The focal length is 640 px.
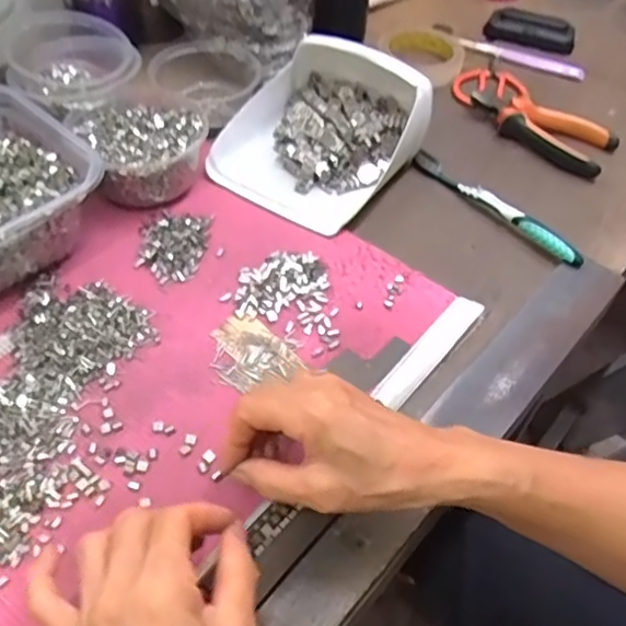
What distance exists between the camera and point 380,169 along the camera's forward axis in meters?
0.586

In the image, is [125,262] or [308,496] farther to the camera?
[125,262]

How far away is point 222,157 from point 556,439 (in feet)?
2.807

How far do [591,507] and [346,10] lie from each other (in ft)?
1.949

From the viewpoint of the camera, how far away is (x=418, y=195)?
60.3cm

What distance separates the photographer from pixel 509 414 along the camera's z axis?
451 mm

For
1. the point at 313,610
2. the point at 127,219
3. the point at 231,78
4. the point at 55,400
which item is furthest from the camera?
the point at 231,78

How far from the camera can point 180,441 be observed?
0.415 m

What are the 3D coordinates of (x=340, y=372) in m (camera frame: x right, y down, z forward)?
(0.020, 0.042, 0.457)

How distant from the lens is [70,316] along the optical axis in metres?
0.467

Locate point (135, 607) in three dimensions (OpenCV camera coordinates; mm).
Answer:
(-75, 125, 272)

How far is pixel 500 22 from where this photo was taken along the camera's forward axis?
31.55 inches

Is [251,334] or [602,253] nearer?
[251,334]

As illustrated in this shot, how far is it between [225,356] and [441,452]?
183 mm

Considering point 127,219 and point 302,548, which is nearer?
point 302,548

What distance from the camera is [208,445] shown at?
0.412m

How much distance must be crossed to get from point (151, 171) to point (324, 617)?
0.351 m

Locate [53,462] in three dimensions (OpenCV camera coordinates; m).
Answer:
(-0.161, 0.093, 0.400)

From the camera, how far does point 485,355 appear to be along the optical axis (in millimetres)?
478

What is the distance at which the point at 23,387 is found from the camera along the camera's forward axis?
43.0cm

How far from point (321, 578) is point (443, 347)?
186 millimetres

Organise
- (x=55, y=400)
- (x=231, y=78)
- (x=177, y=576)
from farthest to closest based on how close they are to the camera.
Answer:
(x=231, y=78), (x=55, y=400), (x=177, y=576)

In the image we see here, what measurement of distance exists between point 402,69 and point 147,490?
409 mm
